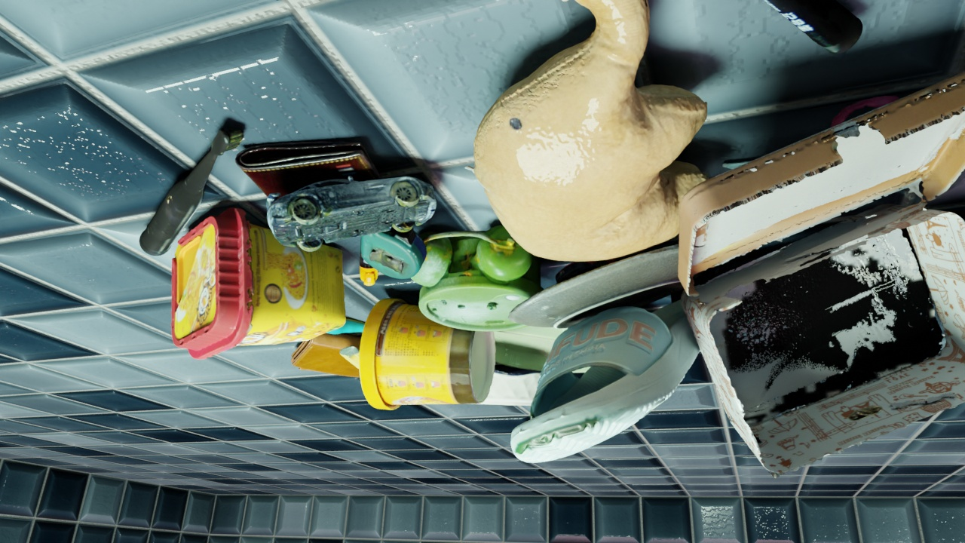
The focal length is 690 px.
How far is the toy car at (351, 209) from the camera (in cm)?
49.9
